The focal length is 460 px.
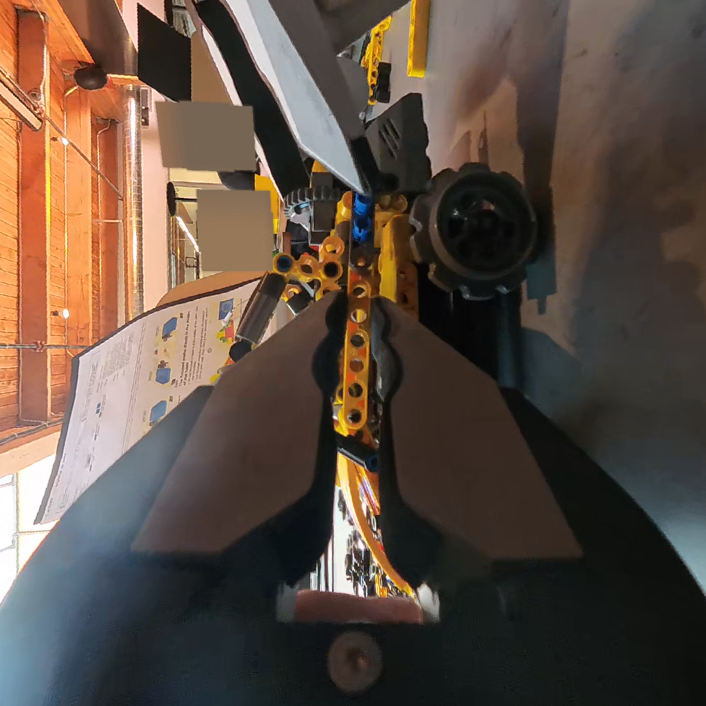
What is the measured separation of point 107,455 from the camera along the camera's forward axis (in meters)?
0.649

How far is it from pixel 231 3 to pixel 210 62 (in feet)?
6.751

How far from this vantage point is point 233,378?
9.8 cm

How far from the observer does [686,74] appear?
0.287 ft

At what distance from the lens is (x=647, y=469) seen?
9.9 cm

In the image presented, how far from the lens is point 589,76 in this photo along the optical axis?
0.376 feet

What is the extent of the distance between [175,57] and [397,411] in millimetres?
2136

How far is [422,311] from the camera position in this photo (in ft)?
0.511

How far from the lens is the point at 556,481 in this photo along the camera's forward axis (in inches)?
2.95

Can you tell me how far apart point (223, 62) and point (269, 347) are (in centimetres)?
14.5

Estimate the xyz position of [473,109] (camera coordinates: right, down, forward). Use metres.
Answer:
(0.049, -0.099, 0.182)

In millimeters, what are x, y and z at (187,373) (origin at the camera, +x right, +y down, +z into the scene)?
(-228, 26, 636)

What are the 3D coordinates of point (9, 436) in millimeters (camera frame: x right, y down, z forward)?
(-3362, 806, 4567)

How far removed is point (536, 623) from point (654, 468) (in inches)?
2.31

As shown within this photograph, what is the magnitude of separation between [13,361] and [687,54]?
20.442 feet

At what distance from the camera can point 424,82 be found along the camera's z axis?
0.777ft

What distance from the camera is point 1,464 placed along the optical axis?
12.600ft

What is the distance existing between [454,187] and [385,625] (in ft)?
0.364
